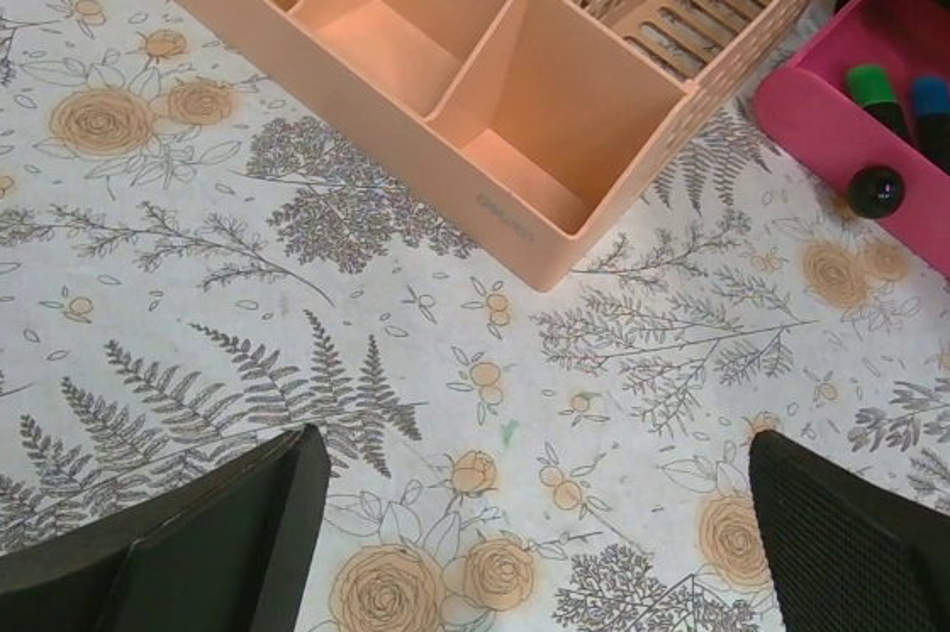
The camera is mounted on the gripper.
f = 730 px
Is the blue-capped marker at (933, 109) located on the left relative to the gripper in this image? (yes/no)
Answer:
No
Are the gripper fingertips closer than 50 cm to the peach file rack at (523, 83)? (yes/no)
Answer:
Yes
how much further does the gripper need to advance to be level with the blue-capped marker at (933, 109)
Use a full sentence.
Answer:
Measured along the approach axis, the fingertips are short of the blue-capped marker at (933, 109) by 33.2 cm.
